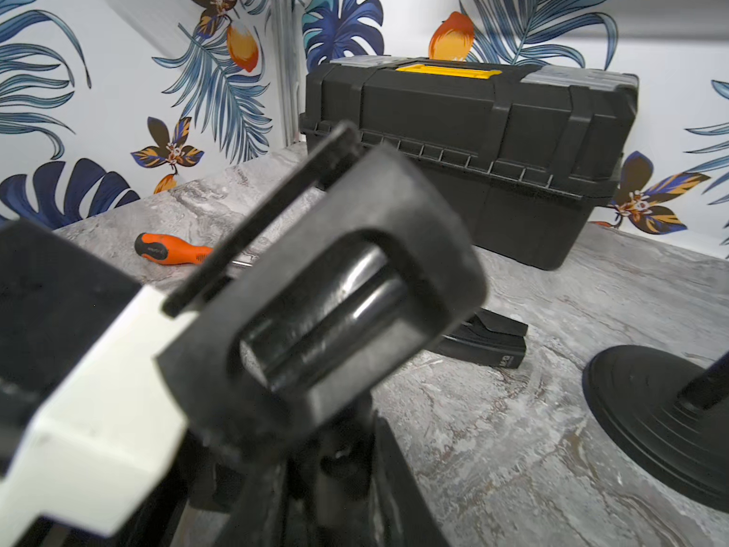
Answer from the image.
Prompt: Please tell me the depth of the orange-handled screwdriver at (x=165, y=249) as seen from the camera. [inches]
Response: 15.3 inches

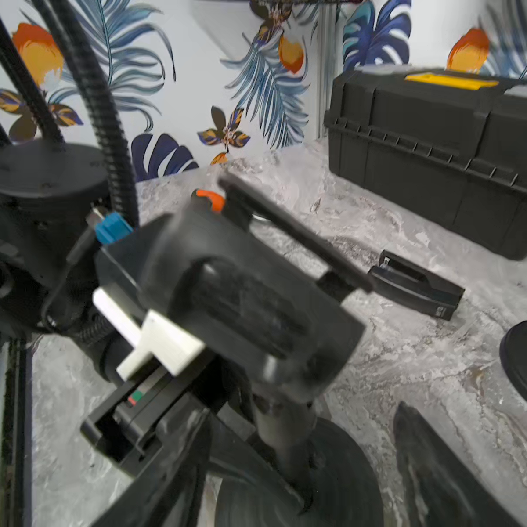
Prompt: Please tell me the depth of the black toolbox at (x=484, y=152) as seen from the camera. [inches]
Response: 15.1 inches

